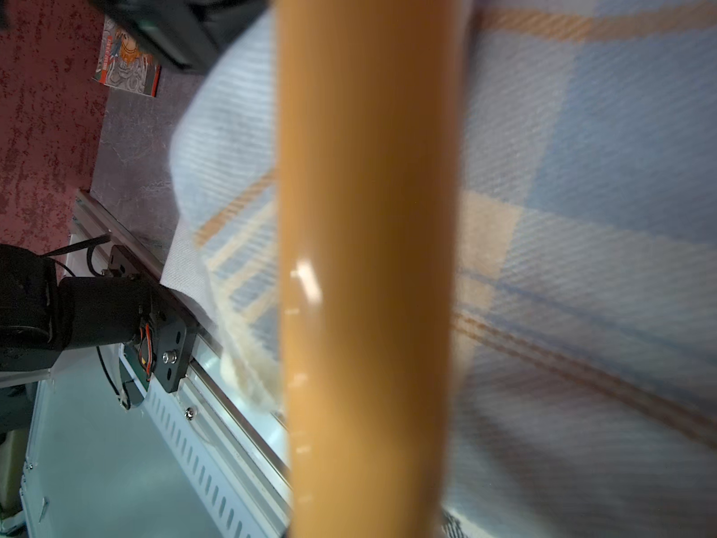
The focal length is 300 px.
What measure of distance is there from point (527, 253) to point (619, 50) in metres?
0.052

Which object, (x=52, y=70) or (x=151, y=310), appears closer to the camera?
(x=151, y=310)

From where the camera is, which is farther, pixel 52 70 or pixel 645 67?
pixel 52 70

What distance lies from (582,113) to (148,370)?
1.215ft

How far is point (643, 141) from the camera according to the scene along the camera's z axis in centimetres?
7.4

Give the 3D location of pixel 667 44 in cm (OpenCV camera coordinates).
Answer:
(7.5, -5.1, 7.2)

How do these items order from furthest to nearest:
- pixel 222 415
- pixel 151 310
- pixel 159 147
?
pixel 159 147
pixel 151 310
pixel 222 415

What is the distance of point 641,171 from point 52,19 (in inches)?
25.92

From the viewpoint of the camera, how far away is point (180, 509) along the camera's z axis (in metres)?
0.277

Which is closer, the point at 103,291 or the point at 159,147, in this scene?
the point at 103,291

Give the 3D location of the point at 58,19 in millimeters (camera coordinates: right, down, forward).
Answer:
(-414, -321, 406)

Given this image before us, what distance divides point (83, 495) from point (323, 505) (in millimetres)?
566

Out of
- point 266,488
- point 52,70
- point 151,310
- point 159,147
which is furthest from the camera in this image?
point 52,70

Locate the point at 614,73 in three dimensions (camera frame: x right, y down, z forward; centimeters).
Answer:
(6.5, -4.6, 7.6)

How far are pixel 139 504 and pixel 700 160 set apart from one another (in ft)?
1.560

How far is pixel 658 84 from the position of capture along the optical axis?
0.238ft

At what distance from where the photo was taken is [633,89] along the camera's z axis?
0.075 metres

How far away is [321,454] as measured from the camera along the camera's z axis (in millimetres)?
92

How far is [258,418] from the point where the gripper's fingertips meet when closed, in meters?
0.159

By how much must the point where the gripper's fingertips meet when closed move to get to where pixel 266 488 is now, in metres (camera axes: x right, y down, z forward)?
(-0.065, 0.096, 0.120)

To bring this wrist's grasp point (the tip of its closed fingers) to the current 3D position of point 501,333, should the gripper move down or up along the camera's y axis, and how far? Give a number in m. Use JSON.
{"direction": "up", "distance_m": 0.030}

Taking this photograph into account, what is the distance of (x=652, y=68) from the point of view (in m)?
0.073

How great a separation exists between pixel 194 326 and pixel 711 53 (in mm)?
316

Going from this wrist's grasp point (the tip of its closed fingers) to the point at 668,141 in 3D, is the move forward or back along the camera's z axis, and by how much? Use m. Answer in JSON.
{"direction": "back", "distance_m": 0.024}

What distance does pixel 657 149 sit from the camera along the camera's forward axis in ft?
0.240

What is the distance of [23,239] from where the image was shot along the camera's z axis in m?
0.462

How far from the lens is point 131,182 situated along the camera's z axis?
1.212 feet
